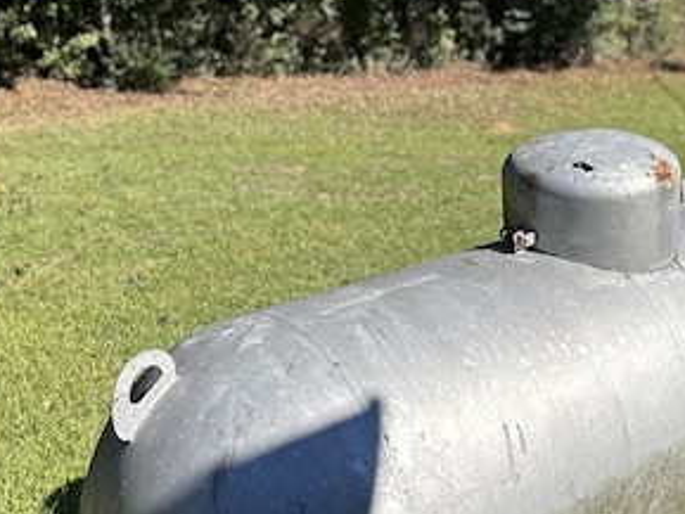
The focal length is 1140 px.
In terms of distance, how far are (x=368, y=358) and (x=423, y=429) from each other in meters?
0.22

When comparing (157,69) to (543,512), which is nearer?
(543,512)

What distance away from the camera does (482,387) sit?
2933mm

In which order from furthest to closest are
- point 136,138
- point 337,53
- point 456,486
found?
point 337,53, point 136,138, point 456,486

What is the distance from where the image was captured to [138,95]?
55.0 ft

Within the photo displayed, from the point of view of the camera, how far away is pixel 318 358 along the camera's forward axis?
2839mm

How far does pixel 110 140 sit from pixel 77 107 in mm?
2610

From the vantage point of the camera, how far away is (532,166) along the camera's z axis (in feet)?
11.6

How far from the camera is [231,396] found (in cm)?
277

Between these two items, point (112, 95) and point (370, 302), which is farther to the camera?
point (112, 95)

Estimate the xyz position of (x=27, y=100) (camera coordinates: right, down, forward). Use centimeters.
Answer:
(-419, -212, 1589)

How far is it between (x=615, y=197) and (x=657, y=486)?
0.86 meters

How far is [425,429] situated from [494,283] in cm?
62

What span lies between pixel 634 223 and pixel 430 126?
1087 centimetres

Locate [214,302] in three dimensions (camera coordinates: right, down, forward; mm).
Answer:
(-774, 270, 7235)

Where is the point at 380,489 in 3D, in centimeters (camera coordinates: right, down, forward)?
(9, 54, 270)

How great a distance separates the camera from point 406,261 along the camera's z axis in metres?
7.86

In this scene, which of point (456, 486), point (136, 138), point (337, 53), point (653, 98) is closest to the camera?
point (456, 486)

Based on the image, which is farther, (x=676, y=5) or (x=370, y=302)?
(x=676, y=5)

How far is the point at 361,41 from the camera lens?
19402mm

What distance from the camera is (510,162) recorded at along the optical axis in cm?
365

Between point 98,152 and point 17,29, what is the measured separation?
5.05 metres

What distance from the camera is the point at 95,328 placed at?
22.7 feet
